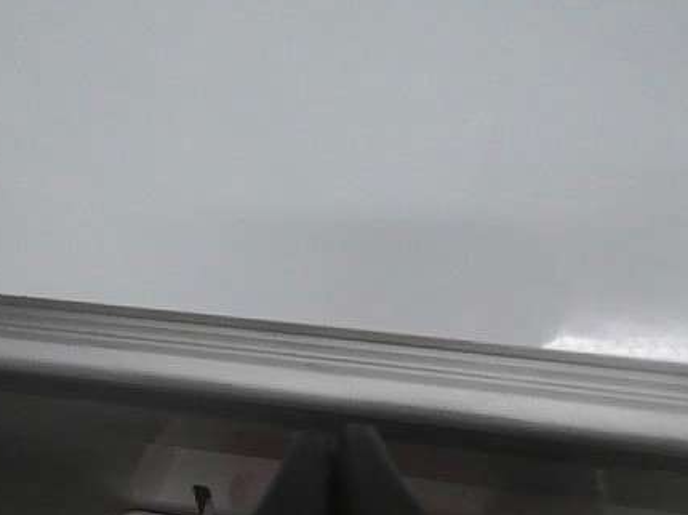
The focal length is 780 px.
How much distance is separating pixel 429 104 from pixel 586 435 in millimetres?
94

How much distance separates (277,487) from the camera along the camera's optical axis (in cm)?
9.3

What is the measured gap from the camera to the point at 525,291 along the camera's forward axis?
19.8 centimetres

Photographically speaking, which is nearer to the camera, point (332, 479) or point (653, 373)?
point (332, 479)

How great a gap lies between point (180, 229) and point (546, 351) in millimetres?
101

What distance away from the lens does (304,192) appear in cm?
20.7

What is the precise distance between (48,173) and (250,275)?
0.210 ft

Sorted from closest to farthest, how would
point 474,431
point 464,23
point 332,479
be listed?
1. point 332,479
2. point 474,431
3. point 464,23

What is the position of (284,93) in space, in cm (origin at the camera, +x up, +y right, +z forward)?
(4.5, -1.7, 21.7)

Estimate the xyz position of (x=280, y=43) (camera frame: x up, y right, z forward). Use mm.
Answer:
(59, -18, 220)

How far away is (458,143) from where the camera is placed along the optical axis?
20.9 cm

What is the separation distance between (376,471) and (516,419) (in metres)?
0.100

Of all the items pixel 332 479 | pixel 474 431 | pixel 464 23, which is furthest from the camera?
pixel 464 23

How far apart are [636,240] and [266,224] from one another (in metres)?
0.094

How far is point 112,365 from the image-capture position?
20.3cm

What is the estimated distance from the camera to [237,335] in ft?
0.690

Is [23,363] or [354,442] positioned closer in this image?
[354,442]

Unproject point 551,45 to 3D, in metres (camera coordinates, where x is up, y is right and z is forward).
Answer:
(0.057, 0.056, 0.212)

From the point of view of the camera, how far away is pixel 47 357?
0.206 m

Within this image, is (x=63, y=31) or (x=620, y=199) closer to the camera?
(x=620, y=199)

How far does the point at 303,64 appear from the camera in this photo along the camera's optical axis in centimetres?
21.8

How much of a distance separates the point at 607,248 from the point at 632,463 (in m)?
0.053

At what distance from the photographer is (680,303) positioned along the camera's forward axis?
194mm
